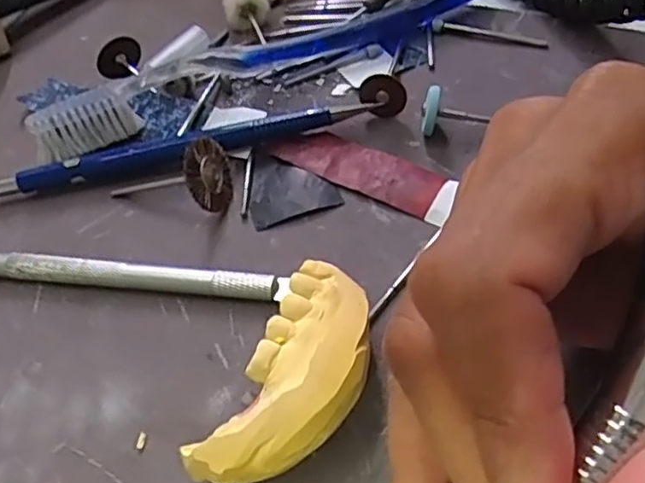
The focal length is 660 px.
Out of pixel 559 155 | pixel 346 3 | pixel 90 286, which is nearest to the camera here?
pixel 559 155

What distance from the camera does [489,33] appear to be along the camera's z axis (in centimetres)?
27.0

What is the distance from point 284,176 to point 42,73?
12.7 cm

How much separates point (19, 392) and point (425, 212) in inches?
5.35

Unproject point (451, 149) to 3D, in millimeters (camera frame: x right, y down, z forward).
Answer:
(47, -33, 237)

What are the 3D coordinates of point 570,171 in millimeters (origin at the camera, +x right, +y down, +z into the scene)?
(38, -11, 99)

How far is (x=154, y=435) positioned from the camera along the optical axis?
0.610 ft

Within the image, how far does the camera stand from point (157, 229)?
0.232 m

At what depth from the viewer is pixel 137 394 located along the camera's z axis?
7.66 inches

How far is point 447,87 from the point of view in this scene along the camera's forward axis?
256mm

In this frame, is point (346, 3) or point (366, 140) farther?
point (346, 3)

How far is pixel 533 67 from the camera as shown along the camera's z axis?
256mm

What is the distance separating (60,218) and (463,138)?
0.479 ft

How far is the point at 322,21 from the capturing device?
0.287 metres

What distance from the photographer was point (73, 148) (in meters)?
0.251

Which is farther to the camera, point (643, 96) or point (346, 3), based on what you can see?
point (346, 3)

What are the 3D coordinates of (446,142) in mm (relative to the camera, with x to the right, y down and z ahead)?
(45, -36, 239)

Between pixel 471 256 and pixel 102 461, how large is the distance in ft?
0.438

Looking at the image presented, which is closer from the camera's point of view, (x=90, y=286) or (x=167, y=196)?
(x=90, y=286)

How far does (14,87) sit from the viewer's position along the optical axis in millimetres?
288

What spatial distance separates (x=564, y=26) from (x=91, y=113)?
0.610 feet

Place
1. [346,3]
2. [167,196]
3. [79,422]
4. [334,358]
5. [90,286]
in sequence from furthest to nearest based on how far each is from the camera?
1. [346,3]
2. [167,196]
3. [90,286]
4. [79,422]
5. [334,358]
